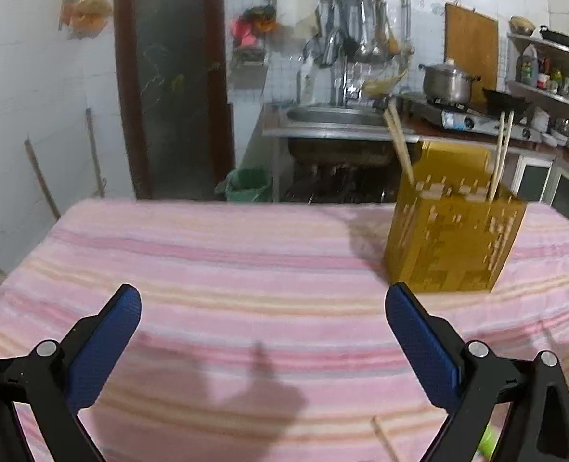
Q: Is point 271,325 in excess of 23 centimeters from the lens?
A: yep
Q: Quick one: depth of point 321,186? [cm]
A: 146.2 centimeters
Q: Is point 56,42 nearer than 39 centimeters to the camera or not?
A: nope
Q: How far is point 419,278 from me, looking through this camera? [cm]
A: 31.9 centimeters
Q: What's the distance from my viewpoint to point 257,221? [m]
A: 0.450 meters
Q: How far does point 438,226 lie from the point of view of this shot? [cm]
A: 28.1 centimeters
